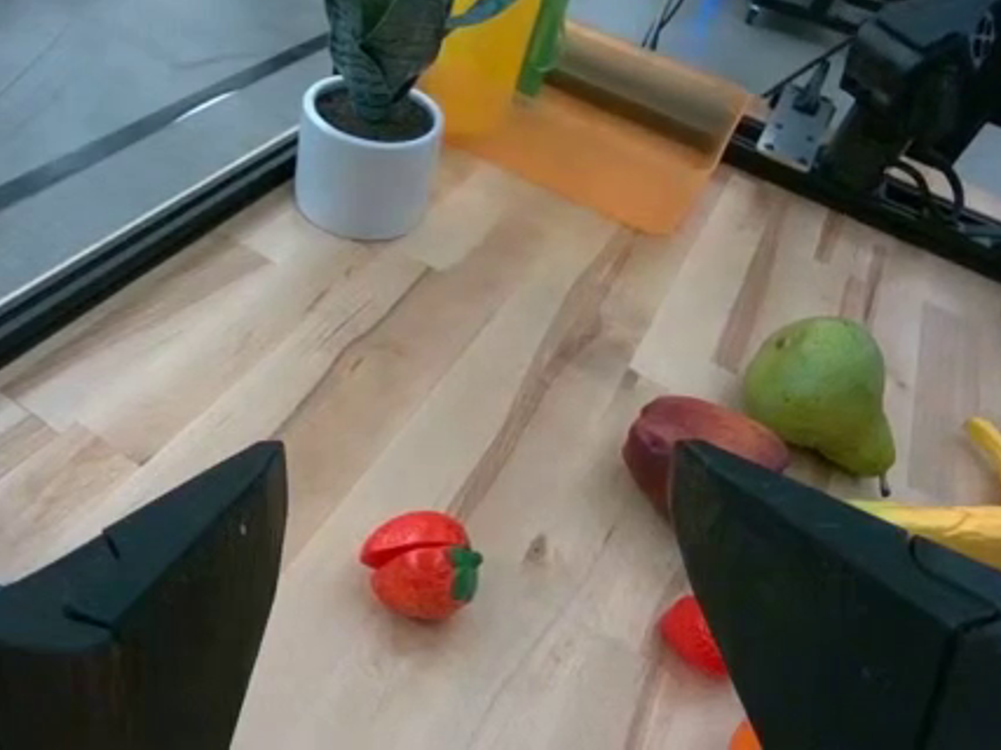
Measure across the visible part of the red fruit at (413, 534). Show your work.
Physical size: about 4.2 cm
Opposite edges: (362, 548), (457, 524)
Size in the image = sqrt((457 - 362)^2 + (548 - 524)^2) = 98 px
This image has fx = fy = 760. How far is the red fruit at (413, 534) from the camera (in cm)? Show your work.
Depth = focal length * physical size / size in the image = 760 * 4.2 / 98 = 32.6 cm
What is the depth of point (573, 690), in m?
0.326
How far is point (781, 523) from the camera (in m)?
0.078
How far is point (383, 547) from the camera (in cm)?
32.4
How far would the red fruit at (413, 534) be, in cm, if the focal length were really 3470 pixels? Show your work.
Depth = focal length * physical size / size in the image = 3470 * 4.2 / 98 = 148.7 cm
